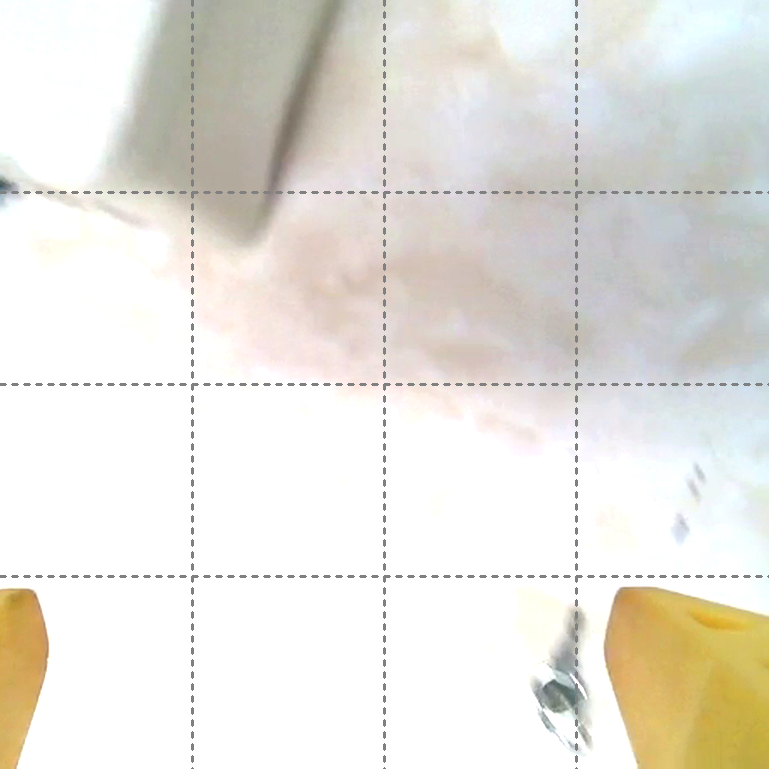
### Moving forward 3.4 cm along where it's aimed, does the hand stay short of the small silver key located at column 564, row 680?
yes

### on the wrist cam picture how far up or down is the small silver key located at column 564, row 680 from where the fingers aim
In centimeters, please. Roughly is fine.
9 cm down

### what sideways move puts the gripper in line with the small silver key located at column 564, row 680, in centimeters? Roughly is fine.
7 cm right

